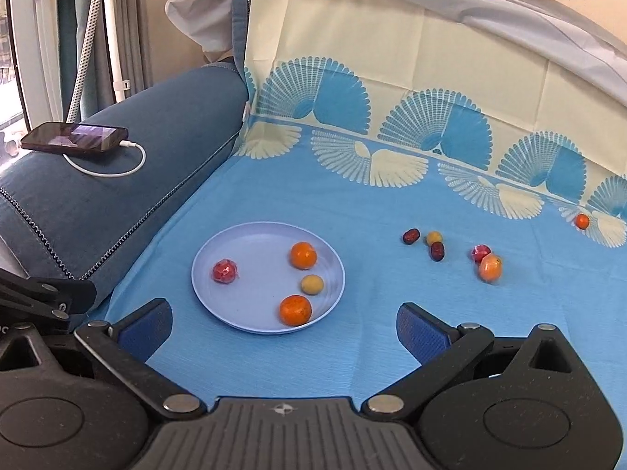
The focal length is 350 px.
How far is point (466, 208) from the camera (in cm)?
62.7
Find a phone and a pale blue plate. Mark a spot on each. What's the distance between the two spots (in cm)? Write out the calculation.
Phone: at (73, 137), depth: about 41.2 cm
Pale blue plate: at (251, 319), depth: about 40.5 cm
Offset in the image plane: about 35.1 cm
Depth offset = 41.2 - 40.5 = 0.7 cm
Total distance = sqrt(offset in the image plane^2 + depth offset^2) = sqrt(35.1^2 + 0.7^2) = 35.1 cm
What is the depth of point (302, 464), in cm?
4.3
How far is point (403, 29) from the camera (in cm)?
64.7
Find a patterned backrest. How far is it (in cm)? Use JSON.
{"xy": [404, 65], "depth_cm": 68.2}
